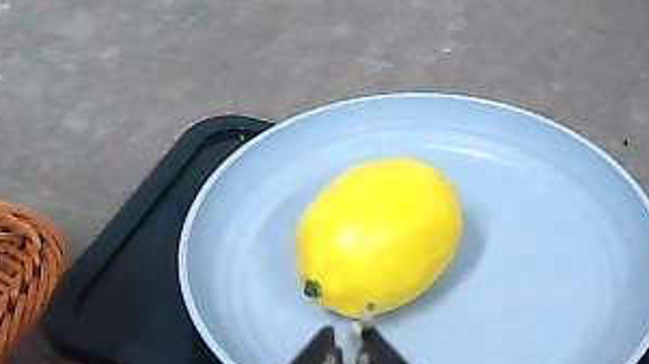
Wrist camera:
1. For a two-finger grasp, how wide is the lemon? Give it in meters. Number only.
0.072
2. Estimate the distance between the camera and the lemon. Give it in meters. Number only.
0.362
